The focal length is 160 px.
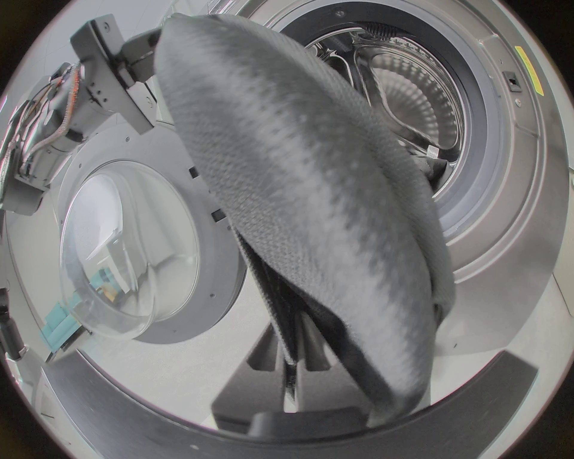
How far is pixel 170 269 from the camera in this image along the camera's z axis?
0.221 metres

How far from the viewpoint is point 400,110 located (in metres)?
0.264

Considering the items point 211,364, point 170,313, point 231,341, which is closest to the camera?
point 170,313

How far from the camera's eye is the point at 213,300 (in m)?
0.250

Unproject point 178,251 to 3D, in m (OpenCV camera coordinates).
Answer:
(-0.176, 0.036, 0.220)

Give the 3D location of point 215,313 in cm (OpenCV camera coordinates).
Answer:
(-13.7, 16.2, 25.7)

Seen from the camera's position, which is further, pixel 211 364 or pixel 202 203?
pixel 211 364

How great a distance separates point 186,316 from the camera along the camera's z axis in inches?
9.34

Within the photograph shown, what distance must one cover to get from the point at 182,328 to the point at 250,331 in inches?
12.98

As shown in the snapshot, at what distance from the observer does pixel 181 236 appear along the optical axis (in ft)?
0.716

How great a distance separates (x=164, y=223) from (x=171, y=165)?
90 millimetres

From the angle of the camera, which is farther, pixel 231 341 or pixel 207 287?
pixel 231 341

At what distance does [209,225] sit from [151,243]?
0.356 feet

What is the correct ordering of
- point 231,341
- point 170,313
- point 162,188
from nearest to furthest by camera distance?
point 162,188
point 170,313
point 231,341

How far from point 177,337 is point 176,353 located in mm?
501

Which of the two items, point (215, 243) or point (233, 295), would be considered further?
point (233, 295)

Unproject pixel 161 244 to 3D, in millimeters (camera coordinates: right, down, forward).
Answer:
(-205, 26, 210)

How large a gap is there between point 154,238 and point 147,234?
0.046 feet

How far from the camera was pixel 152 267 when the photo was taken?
21.2 centimetres

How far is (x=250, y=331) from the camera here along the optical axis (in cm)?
50.3

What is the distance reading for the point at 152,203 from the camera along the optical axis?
0.195 meters

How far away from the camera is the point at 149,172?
0.611ft

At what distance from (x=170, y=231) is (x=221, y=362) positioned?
0.503m
